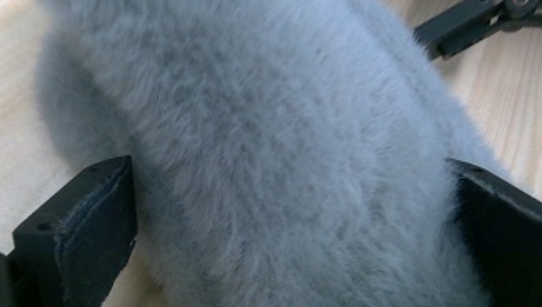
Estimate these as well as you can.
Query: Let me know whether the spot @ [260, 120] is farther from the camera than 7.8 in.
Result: No
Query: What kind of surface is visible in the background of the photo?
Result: It is a light-coloured surface with a wood-grain look.
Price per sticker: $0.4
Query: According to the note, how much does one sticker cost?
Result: $0.4 per sticker
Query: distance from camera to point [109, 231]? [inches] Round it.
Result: 3 in
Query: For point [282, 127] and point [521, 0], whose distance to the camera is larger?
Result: Point [521, 0]
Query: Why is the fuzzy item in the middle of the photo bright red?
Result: It isn't bright red; the fuzzy item is grey.
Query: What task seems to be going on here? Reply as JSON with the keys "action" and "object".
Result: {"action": "grasping or handling", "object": "soft grey fuzzy item"}
